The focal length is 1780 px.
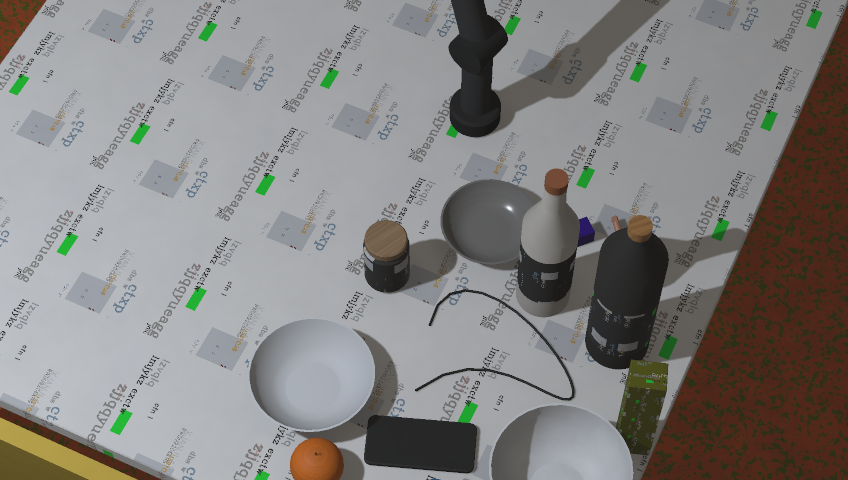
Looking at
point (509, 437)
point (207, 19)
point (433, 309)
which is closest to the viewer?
point (509, 437)

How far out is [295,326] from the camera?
7.964 ft

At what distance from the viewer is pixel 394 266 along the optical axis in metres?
2.432

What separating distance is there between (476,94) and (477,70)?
3.29 inches

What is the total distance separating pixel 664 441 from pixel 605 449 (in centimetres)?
76.4

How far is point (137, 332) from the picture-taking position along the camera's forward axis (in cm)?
246.6

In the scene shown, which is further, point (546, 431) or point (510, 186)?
point (510, 186)

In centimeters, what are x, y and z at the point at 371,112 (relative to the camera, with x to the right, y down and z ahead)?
(-7.8, -19.0, 265.5)

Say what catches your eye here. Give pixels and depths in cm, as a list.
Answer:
- box (642,404): 224.2 cm

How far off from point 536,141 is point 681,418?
0.718m

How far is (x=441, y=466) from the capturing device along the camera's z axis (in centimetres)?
235.6

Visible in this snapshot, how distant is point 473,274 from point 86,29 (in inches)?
28.75

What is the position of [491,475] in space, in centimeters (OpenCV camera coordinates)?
(8.7, 30.2, 228.1)

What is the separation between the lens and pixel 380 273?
8.027ft

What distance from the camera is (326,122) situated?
8.679 ft

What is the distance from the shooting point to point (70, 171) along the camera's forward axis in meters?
2.601

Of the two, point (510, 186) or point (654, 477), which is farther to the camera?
point (654, 477)

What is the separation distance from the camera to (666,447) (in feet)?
10.090
